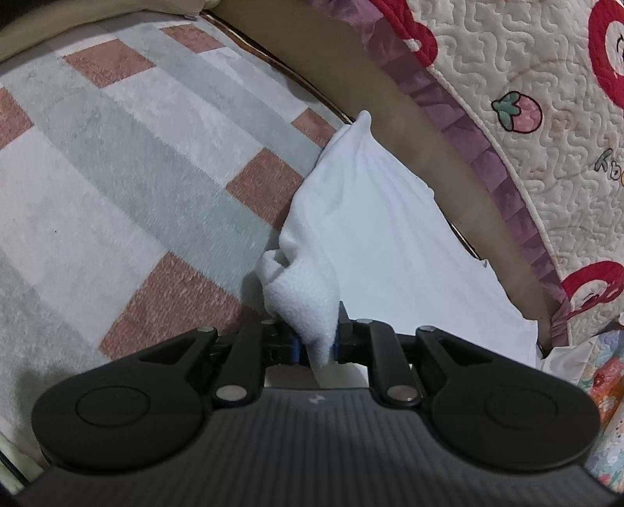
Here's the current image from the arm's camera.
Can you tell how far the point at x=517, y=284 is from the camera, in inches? 18.2
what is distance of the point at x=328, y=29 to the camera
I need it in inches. 12.1
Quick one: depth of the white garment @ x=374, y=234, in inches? 9.2
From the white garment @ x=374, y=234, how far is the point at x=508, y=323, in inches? 12.6
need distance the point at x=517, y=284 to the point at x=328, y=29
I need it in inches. 21.6
